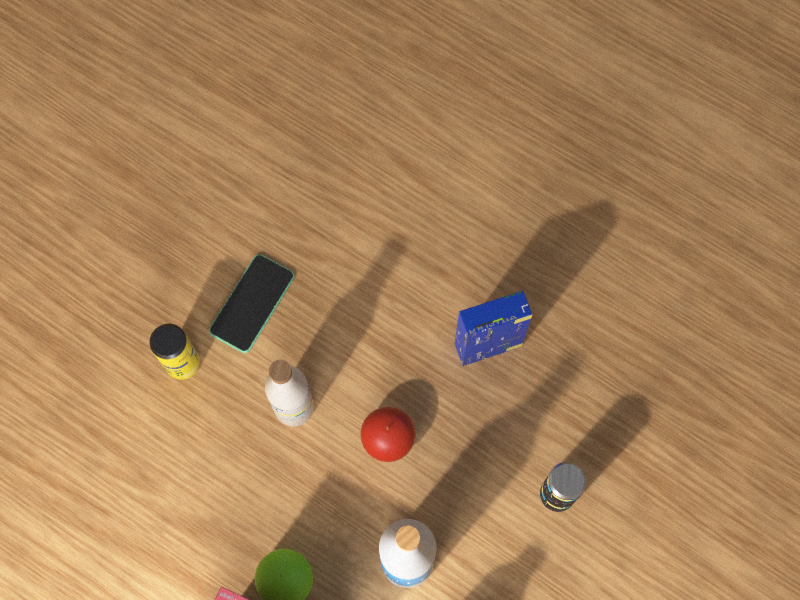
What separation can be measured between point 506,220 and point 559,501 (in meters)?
0.470

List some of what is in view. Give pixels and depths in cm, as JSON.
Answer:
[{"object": "bottle", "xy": [289, 394], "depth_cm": 180.7}, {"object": "box", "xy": [492, 328], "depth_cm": 182.6}]

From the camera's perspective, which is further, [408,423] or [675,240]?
[675,240]

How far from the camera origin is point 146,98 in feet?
6.957

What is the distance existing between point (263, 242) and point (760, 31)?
0.886 m

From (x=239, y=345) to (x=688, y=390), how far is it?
26.94 inches

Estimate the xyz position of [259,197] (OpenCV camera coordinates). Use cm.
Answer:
(-22.2, -16.2, 207.0)

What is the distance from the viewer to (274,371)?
68.91 inches

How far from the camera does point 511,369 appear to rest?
198.7cm

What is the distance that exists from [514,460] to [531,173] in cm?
46.2

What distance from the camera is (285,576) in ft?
5.985

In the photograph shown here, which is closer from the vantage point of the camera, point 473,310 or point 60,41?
point 473,310

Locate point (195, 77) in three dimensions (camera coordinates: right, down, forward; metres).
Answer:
(-0.333, -0.363, 2.131)

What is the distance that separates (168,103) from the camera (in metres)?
2.118

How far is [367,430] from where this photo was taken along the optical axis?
189.6 centimetres

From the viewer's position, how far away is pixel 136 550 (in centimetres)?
191.1

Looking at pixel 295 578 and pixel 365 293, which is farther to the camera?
pixel 365 293

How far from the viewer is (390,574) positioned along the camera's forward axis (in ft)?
5.801
